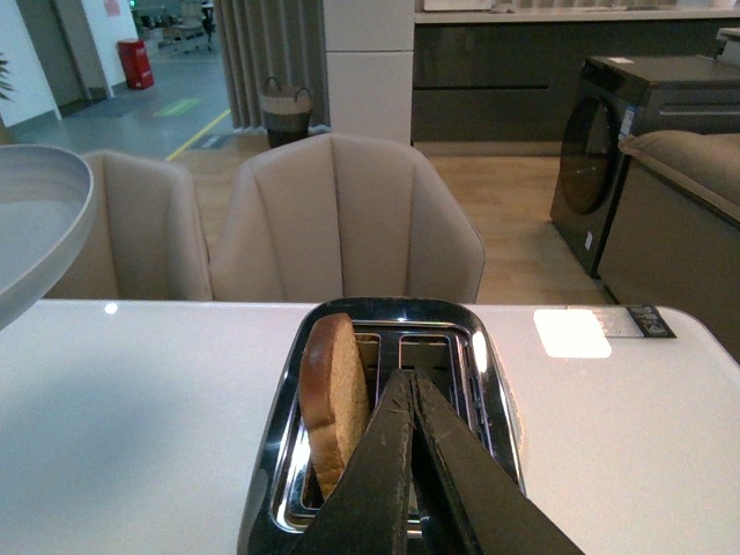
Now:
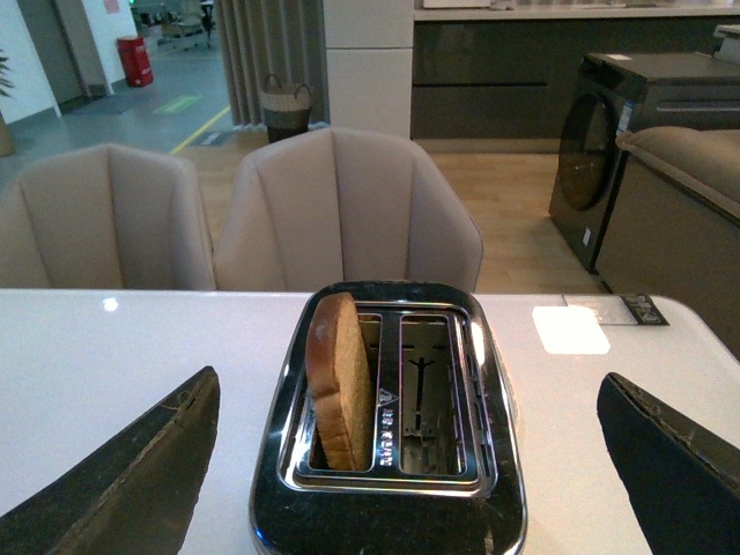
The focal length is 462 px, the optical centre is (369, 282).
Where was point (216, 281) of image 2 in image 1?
[212, 290]
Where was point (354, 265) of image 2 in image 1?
[353, 273]
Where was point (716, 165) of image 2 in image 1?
[720, 170]
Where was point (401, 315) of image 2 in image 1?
[401, 335]
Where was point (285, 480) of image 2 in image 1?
[276, 520]
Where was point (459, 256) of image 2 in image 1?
[460, 264]
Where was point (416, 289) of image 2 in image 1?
[417, 307]
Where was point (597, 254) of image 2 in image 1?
[599, 259]
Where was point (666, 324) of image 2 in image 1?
[673, 336]
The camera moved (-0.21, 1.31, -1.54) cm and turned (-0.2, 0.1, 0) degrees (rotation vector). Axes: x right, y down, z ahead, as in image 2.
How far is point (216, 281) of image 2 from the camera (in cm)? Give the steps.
Match in image 1: (212, 290)
Lens distortion: small
Without the rotation = (212, 290) rotated by (0.2, -0.1, 0) degrees = (211, 288)
Disparity in y = 288 - 281 = 7 px, too small to triangulate
Depth ~ 78.6 cm
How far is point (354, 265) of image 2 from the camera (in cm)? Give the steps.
Match in image 1: (353, 273)
Lens distortion: small
Without the rotation = (353, 273) rotated by (0.2, -0.1, 0) degrees = (352, 271)
Disparity in y = 271 - 265 = 6 px, too small to triangulate
Depth ~ 94.8 cm
